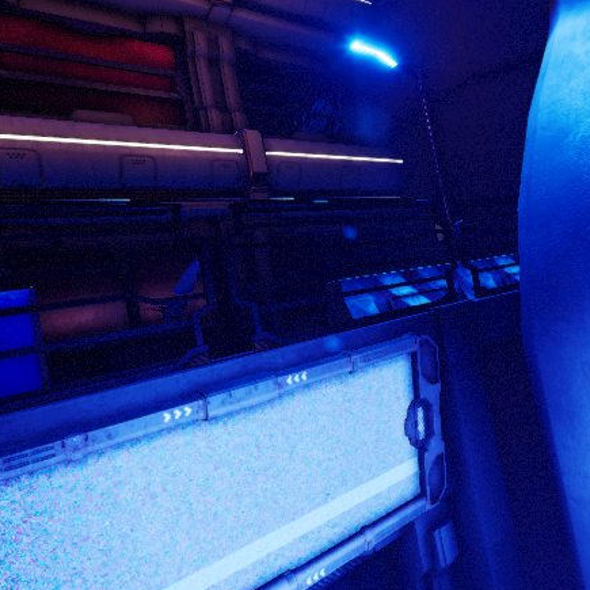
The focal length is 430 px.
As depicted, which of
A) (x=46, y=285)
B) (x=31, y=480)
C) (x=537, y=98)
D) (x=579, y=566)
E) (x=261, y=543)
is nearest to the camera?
(x=31, y=480)

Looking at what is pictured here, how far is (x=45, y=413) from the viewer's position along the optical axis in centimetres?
270

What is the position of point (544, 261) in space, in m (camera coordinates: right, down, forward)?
(2.48, -0.34, 4.04)

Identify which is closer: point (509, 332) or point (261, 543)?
point (261, 543)

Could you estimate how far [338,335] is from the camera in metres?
3.76

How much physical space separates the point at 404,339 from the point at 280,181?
7122 millimetres

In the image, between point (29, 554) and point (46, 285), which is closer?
point (29, 554)

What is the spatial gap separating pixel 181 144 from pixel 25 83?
3076 mm

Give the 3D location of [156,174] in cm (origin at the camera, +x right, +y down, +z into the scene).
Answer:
(-260, -233, 860)

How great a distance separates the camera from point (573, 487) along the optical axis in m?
3.90

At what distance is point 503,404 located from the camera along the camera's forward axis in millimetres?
5200

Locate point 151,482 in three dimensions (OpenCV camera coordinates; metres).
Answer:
(-0.82, 1.09, 2.70)

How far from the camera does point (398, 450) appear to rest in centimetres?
374

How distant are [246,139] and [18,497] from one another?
8303 millimetres

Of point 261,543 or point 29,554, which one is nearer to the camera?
point 29,554

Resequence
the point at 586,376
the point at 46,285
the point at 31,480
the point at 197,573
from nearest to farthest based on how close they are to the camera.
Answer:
the point at 31,480, the point at 197,573, the point at 586,376, the point at 46,285

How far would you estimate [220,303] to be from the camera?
395 inches

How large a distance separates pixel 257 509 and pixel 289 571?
0.58 metres

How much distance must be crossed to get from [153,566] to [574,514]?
12.2ft

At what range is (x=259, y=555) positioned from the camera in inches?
122

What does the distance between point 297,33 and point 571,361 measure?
10766 mm

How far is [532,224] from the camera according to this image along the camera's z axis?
4217mm

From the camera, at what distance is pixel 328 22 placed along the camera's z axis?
11.6m
